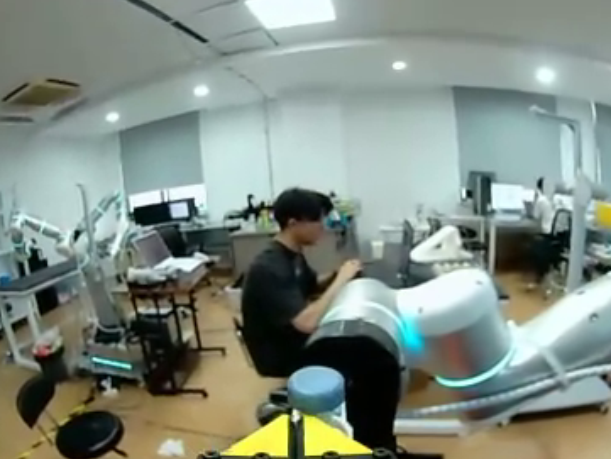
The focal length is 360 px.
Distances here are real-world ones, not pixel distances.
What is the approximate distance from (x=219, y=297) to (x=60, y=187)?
3.00 m

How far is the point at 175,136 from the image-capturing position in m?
5.36

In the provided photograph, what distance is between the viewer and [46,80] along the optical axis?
259.1 cm

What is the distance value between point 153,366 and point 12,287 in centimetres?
146.9

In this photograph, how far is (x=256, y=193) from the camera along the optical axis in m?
5.21

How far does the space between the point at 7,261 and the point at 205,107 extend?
3554mm

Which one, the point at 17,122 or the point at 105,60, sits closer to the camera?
the point at 105,60

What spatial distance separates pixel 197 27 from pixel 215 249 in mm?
3259

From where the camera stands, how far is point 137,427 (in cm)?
165.1

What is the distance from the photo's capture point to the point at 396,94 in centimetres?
461.0

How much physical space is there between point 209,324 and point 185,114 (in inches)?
139.97

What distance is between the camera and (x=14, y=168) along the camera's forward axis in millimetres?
3556

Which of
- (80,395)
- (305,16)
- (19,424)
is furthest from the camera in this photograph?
(305,16)

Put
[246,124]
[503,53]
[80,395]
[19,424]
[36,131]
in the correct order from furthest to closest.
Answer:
[246,124] → [36,131] → [503,53] → [80,395] → [19,424]

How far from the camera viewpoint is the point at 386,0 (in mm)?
2357

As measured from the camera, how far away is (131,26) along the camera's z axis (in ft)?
7.23

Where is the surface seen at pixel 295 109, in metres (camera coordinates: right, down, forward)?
(-0.130, -1.688, 4.837)

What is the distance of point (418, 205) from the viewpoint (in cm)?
384.8

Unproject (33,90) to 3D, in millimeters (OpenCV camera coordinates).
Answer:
(-2670, -1531, 2650)

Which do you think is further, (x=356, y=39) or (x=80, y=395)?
(x=356, y=39)

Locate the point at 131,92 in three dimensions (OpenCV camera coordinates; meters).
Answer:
(-1.897, -1.599, 3.478)

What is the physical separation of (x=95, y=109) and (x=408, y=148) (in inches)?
160.20

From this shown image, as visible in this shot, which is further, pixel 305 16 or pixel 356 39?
pixel 356 39
